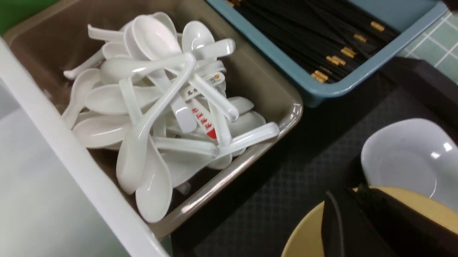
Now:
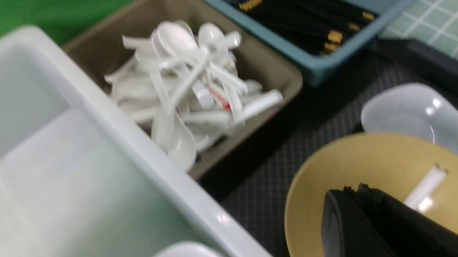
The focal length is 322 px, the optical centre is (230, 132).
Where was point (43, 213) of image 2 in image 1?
out of view
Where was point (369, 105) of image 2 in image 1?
[371, 141]
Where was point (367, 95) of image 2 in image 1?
[367, 123]
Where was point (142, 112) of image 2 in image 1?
[107, 134]
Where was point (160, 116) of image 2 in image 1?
[129, 141]
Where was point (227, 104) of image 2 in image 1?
[212, 129]
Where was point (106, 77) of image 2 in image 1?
[66, 72]
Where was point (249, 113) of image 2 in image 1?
[239, 148]
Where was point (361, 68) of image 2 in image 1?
[363, 89]
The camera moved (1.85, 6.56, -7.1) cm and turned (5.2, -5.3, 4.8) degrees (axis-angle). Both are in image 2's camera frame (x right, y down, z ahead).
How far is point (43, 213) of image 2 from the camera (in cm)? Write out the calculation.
Same point in image 1: out of view, so can't triangulate
Estimated depth ≈ 45.2 cm
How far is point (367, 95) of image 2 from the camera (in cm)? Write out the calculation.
Same point in image 1: (367, 123)
Lens distortion: small
Corrected for the turn = (367, 123) rotated by (-5.2, 5.3, -4.8) degrees = (404, 139)
Disparity in y = 139 - 95 = 44 px
Pixels from centre = 139 - 132 = 7 px
Depth = (focal length * move down - pixels from centre * move ahead) / disparity = (322 * 6.56 - 7 * (-7.1)) / 44 = (2112.32 - (-49.7)) / 44 = 2162.02 / 44 = 49.1 cm
